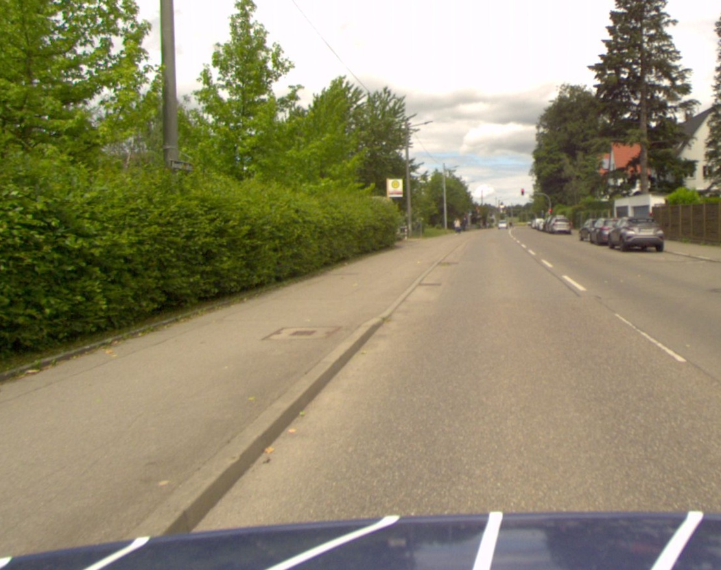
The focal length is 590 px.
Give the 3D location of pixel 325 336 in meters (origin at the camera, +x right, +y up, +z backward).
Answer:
(-0.36, -0.67, -8.41)

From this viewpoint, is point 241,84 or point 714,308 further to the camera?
point 241,84

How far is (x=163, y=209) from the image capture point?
10.1 m

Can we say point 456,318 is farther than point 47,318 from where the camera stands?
Yes

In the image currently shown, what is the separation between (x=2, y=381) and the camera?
6.97 m

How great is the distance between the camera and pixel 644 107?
48.8 meters

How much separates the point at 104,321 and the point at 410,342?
12.7 ft

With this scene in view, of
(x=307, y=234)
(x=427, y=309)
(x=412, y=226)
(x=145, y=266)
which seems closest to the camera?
(x=145, y=266)

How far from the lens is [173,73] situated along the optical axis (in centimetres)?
1220

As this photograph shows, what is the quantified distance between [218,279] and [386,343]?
416 cm

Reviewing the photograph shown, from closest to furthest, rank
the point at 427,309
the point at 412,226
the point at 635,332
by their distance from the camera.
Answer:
1. the point at 635,332
2. the point at 427,309
3. the point at 412,226

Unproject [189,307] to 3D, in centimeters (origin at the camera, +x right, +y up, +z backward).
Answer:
(-261, -31, -1068)

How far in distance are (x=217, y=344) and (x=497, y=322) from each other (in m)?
4.11

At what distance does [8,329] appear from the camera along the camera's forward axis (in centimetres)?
702

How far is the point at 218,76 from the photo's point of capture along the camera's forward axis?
61.8ft

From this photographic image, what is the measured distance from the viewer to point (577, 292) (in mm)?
12140

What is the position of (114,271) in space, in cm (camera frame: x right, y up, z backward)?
(-305, 23, -872)

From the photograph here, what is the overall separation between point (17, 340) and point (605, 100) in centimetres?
5313

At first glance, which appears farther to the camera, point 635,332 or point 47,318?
point 635,332

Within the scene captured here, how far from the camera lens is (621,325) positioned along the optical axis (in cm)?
838

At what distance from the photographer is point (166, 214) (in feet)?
34.0

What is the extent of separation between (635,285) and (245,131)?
12130 millimetres

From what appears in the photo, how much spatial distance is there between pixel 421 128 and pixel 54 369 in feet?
138
